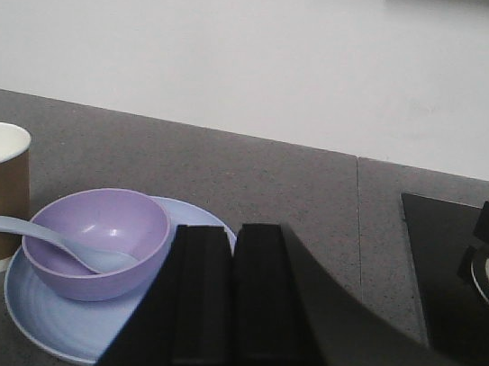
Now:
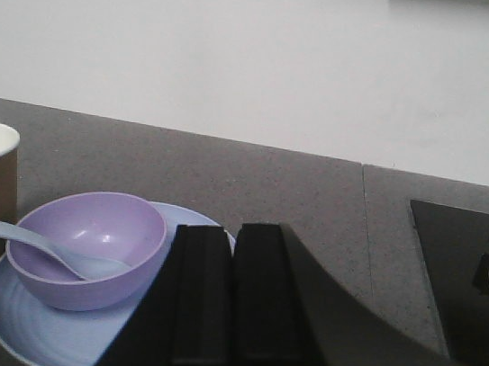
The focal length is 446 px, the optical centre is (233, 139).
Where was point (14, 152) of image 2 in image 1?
[26, 152]
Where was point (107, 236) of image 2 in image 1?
[114, 231]
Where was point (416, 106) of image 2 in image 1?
[409, 102]
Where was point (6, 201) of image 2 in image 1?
[20, 198]
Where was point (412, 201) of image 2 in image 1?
[403, 195]
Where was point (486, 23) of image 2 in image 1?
[478, 24]
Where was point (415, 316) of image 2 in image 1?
[400, 306]
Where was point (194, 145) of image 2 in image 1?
[195, 138]
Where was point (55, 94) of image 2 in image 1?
[59, 87]
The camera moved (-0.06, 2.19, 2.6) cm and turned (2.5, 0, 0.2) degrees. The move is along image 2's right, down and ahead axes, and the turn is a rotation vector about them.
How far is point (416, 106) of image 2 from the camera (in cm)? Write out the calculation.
Match in image 1: (409, 102)
Lens distortion: small
Without the rotation = (409, 102) rotated by (-2.5, 0, -0.2) degrees = (408, 121)
Shift in y = 121 − 106 = 15 px
Pixels from centre = 121 − 139 = -18 px
Depth = (focal length × move down − pixels from centre × move ahead) ÷ shift = (446 × 2.19 − (-18) × 2.6) ÷ 15 = (976.74 − (-46.8)) ÷ 15 = 1023.54 ÷ 15 = 68.2 cm
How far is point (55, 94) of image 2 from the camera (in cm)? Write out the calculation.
Match in image 1: (59, 87)
Lens distortion: small
Without the rotation = (59, 87) rotated by (-2.5, 0, -0.2) degrees = (60, 107)
Shift in y = 107 − 94 = 13 px
Pixels from centre = 107 − 139 = -32 px
Depth = (focal length × move down − pixels from centre × move ahead) ÷ shift = (446 × 2.19 − (-32) × 2.6) ÷ 13 = (976.74 − (-83.2)) ÷ 13 = 1059.94 ÷ 13 = 81.5 cm
